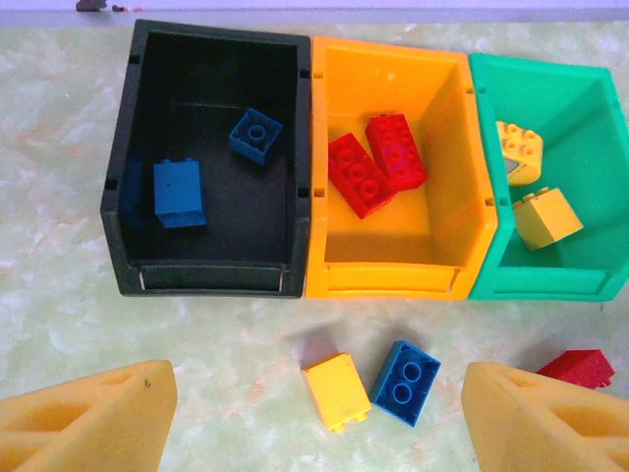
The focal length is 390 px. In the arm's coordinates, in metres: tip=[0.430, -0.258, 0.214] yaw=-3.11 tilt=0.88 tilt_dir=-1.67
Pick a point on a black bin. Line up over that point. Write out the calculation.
Black bin: pixel (129, 147)
Where the gripper would land: (276, 371)
Error right in the image: about -0.100 m
Error up in the image: about 0.124 m
Image right, in the arm's axes = (cos(yaw), sin(yaw)) = (cos(-3.11), sin(-3.11)) = (-1.000, -0.032)
Image up, in the arm's axes = (-sin(yaw), cos(yaw)) = (0.032, -1.000)
Move = error right * image right + error up * image up = -0.100 * (-1.000, -0.032) + 0.124 * (0.032, -1.000) = (0.104, -0.121) m
Goal = tip + move = (0.430, -0.258) + (0.104, -0.121) = (0.534, -0.379) m
Distance to move = sqrt(0.104^2 + (-0.121)^2) = 0.160 m
Lined up to begin with (within 0.02 m)? 0.160 >= 0.02, so no
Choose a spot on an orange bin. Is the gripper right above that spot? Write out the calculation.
Orange bin: pixel (454, 177)
Where the gripper would land: (276, 371)
Error right in the image: about 0.122 m
Error up in the image: about 0.138 m
Image right, in the arm's axes = (cos(yaw), sin(yaw)) = (cos(-3.11), sin(-3.11)) = (-1.000, -0.032)
Image up, in the arm's axes = (-sin(yaw), cos(yaw)) = (0.032, -1.000)
Move = error right * image right + error up * image up = 0.122 * (-1.000, -0.032) + 0.138 * (0.032, -1.000) = (-0.118, -0.142) m
Goal = tip + move = (0.430, -0.258) + (-0.118, -0.142) = (0.312, -0.400) m
Distance to move = sqrt((-0.118)^2 + (-0.142)^2) = 0.185 m
Lined up (within 0.02 m)? 0.185 >= 0.02, so no
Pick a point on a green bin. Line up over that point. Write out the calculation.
Green bin: pixel (590, 109)
Where the gripper would land: (276, 371)
Error right in the image: about 0.242 m
Error up in the image: about 0.205 m
Image right, in the arm's axes = (cos(yaw), sin(yaw)) = (cos(-3.11), sin(-3.11)) = (-1.000, -0.032)
Image up, in the arm's axes = (-sin(yaw), cos(yaw)) = (0.032, -1.000)
Move = error right * image right + error up * image up = 0.242 * (-1.000, -0.032) + 0.205 * (0.032, -1.000) = (-0.235, -0.213) m
Goal = tip + move = (0.430, -0.258) + (-0.235, -0.213) = (0.195, -0.471) m
Distance to move = sqrt((-0.235)^2 + (-0.213)^2) = 0.317 m
Lined up to begin with (within 0.02 m)? 0.317 >= 0.02, so no
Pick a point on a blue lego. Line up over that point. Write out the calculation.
Blue lego: pixel (405, 382)
Where the gripper would land: (276, 371)
Error right in the image: about 0.090 m
Error up in the image: about -0.006 m
Image right, in the arm's axes = (cos(yaw), sin(yaw)) = (cos(-3.11), sin(-3.11)) = (-1.000, -0.032)
Image up, in the arm's axes = (-sin(yaw), cos(yaw)) = (0.032, -1.000)
Move = error right * image right + error up * image up = 0.090 * (-1.000, -0.032) + (-0.006) * (0.032, -1.000) = (-0.090, 0.003) m
Goal = tip + move = (0.430, -0.258) + (-0.090, 0.003) = (0.340, -0.255) m
Distance to move = sqrt((-0.090)^2 + 0.003^2) = 0.090 m
Lined up to begin with (within 0.02 m)? 0.090 >= 0.02, so no
